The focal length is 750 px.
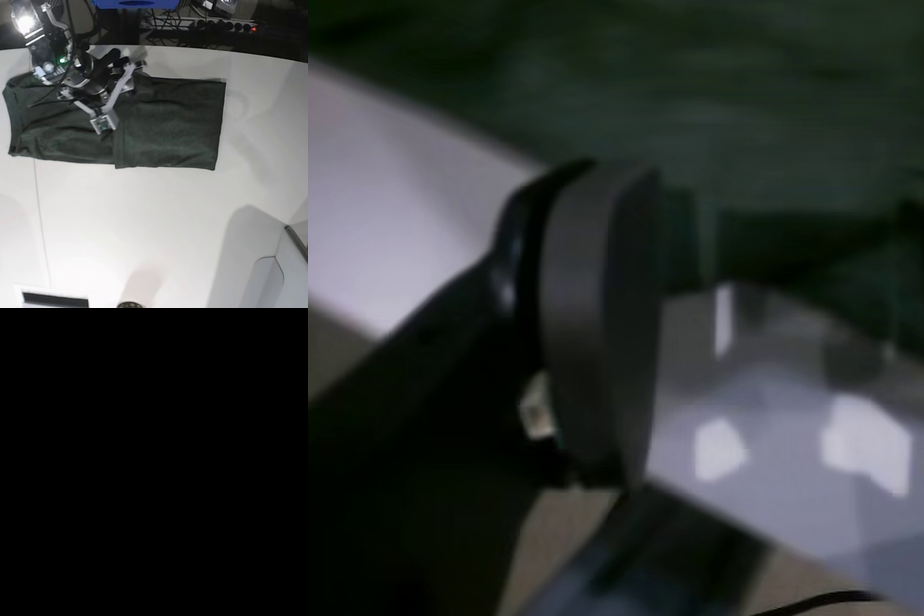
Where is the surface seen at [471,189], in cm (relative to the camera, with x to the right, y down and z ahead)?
(-3.5, -3.1, 20.5)

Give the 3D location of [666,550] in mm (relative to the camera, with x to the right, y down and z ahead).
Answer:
(19, 88, 277)

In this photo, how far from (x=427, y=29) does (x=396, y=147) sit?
4.0 centimetres

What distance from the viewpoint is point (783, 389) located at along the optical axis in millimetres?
178

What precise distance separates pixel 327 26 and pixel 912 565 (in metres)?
0.197

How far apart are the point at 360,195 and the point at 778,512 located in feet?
0.459

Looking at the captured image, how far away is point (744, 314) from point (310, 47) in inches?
5.18

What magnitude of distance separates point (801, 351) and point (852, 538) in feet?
0.164

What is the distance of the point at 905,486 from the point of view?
6.69 inches

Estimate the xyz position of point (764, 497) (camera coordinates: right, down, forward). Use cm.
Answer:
(3.8, 4.8, 18.8)

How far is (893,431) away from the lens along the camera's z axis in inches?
6.61

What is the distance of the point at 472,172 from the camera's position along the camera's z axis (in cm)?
20.3

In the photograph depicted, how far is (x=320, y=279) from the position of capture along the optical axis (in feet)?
0.777

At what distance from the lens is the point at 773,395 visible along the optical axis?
0.180 meters

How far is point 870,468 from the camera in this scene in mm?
173

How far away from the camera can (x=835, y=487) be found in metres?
0.179

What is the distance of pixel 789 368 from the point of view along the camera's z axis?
0.176 metres

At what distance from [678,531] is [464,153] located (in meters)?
0.160
